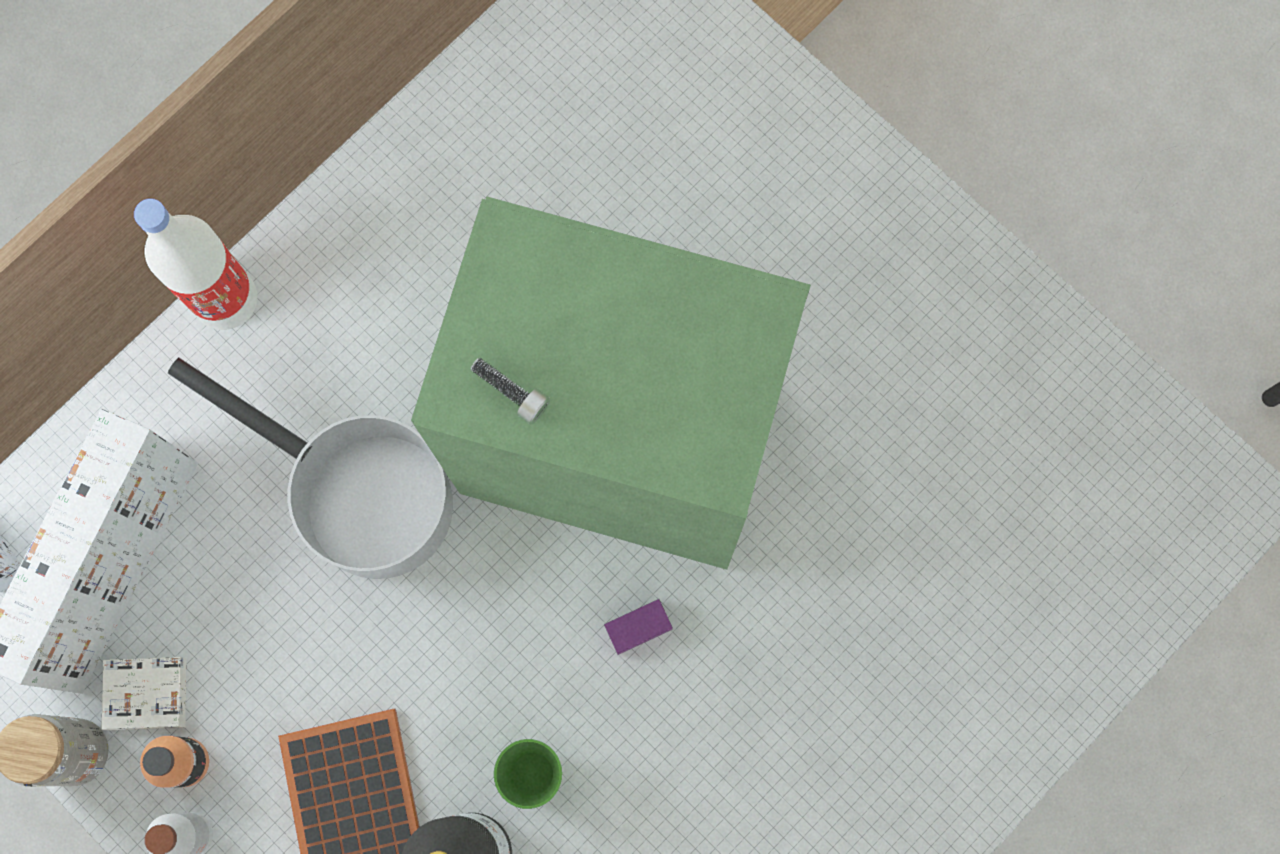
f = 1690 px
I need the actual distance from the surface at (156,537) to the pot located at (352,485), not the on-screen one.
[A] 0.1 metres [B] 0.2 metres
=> B
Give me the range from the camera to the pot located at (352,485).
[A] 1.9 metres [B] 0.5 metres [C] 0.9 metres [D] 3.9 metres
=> A
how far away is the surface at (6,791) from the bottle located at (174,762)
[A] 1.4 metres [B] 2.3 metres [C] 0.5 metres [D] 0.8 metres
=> D
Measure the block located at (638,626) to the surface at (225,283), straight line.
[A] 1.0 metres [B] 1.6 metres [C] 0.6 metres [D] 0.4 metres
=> C
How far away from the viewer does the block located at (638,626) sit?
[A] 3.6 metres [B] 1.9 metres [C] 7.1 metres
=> B
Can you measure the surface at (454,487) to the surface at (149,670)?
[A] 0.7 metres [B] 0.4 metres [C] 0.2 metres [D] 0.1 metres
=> B
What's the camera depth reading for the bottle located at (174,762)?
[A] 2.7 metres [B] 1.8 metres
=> B
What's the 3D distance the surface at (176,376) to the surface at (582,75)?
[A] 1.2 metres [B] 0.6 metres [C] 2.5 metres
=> B
